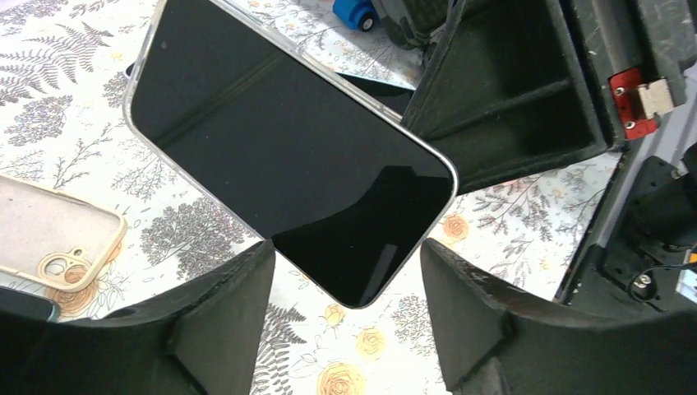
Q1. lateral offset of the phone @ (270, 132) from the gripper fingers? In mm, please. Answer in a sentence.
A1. Relative to the jaws, the side-to-side position of the phone @ (270, 132) is 30 millimeters to the left.

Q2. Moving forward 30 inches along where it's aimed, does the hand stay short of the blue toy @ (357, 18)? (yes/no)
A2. no

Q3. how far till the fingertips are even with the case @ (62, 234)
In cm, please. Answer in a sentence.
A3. Measured along the approach axis, the fingertips are short of the case @ (62, 234) by 9.4 centimeters.

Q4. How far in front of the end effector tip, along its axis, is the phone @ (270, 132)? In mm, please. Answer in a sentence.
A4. The remaining forward travel before the fingers are even with the phone @ (270, 132) is 31 millimeters.

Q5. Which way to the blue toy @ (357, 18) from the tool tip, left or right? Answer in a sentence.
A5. To bring the tool in line with the blue toy @ (357, 18), nudge it right.

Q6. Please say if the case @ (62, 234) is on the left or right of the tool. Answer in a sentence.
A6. The case @ (62, 234) lies to the gripper's left.

